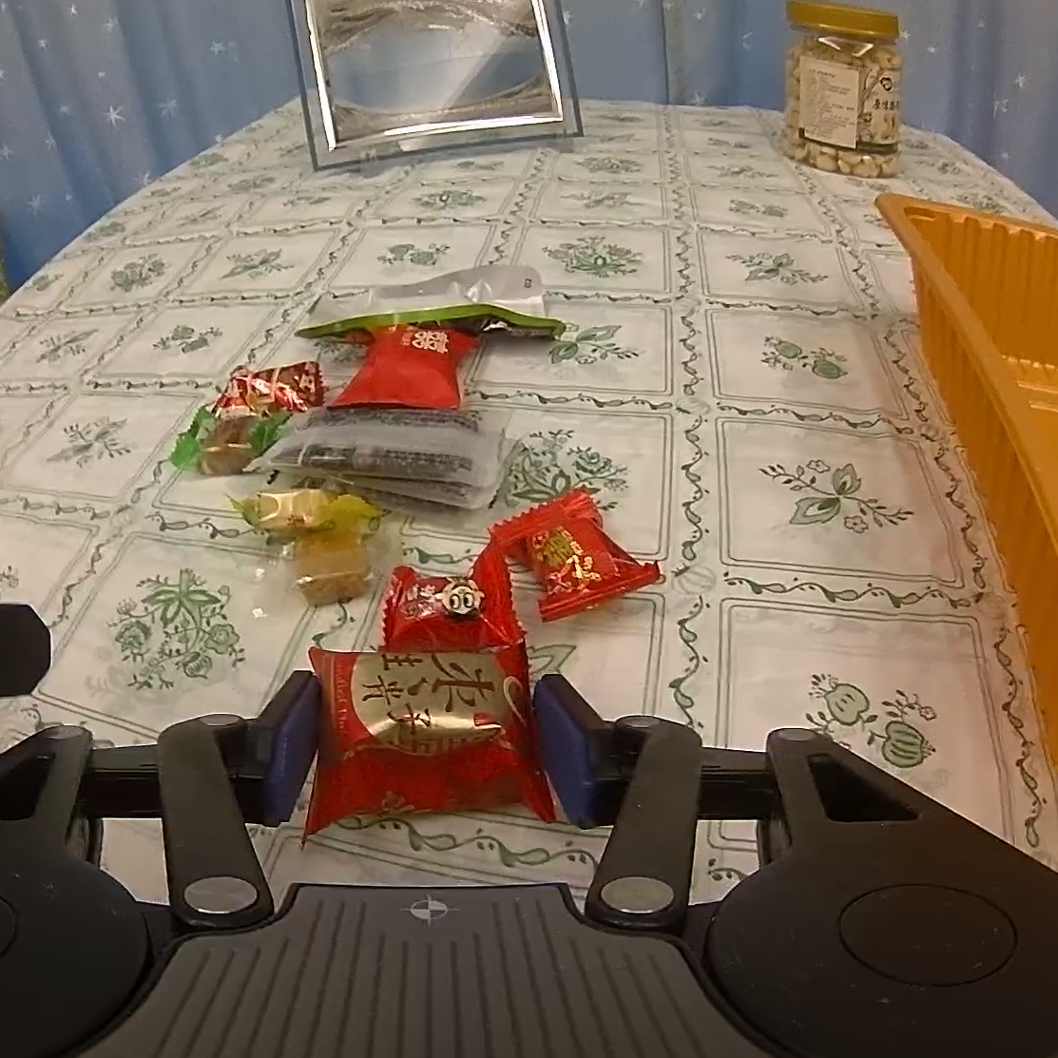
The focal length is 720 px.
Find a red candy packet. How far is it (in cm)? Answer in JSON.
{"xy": [427, 610], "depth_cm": 18.2}
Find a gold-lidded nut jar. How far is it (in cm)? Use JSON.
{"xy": [844, 66], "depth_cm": 38.2}
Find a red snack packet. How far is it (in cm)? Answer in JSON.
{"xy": [416, 731], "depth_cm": 12.6}
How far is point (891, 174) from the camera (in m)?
0.43
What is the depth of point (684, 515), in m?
0.22
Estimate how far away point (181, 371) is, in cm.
33.5
